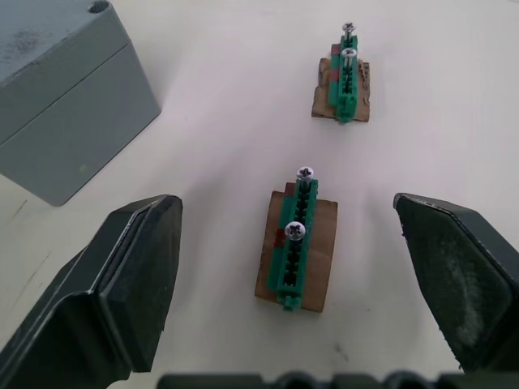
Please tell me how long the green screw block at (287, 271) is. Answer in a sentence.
It measures roughly 4.0 cm.

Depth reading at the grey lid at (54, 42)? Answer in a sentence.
Its depth is about 10.5 cm.

